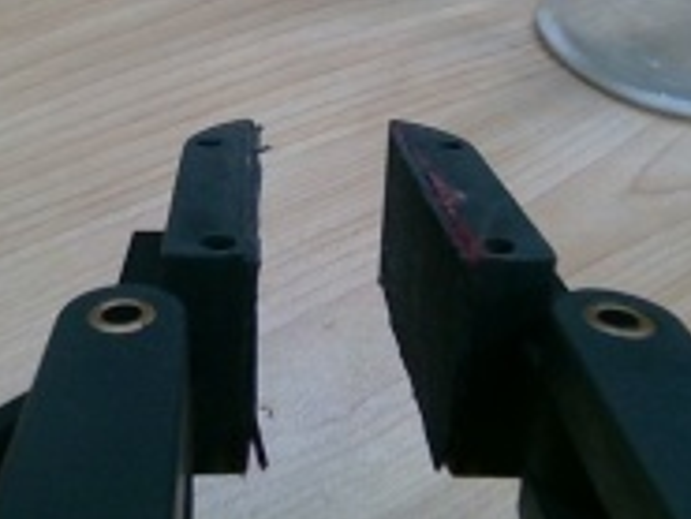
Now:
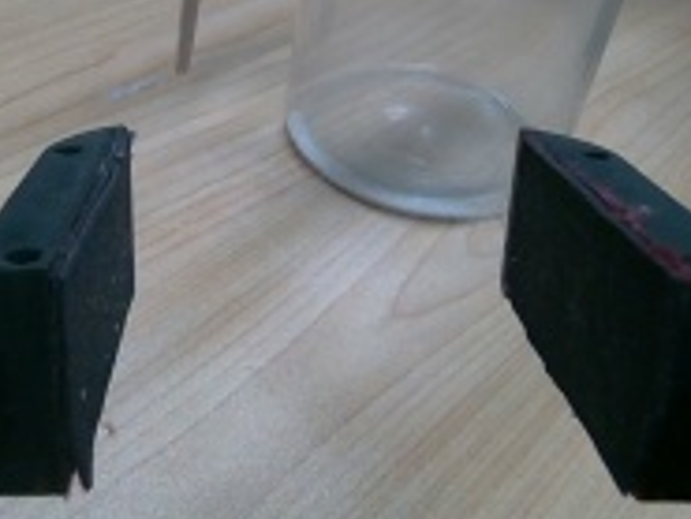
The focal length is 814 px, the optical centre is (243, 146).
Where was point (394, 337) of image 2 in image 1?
[634, 207]
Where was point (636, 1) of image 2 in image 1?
out of view
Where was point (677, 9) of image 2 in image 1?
out of view
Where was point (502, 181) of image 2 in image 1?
out of view
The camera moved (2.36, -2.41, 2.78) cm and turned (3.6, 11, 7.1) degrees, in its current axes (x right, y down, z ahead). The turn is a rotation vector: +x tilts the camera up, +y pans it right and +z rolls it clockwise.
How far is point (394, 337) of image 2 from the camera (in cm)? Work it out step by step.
In image 1: (634, 207)
Lens distortion: small
Without the rotation = (634, 207) rotated by (-3.6, -11, -7.1) degrees = (465, 216)
Shift in y = 216 - 337 = -121 px
Pixels from centre = 216 - 146 = 70 px
Depth = (focal length * move down - pixels from centre * move ahead) / shift = (814 * (-2.41) - 70 * 2.78) / (-121) = (-1961.74 - 194.6) / (-121) = -2156.34 / (-121) = 17.8 cm
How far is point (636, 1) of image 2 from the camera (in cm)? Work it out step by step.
In image 1: out of view, so can't triangulate
Depth ≈ 32.5 cm
